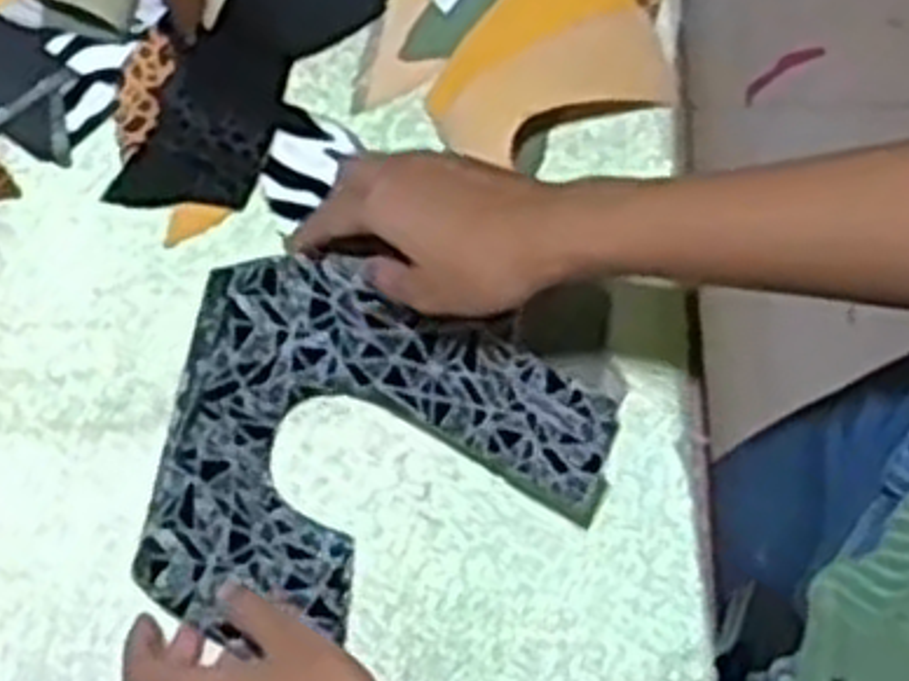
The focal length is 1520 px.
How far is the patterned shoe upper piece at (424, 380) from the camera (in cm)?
66.6
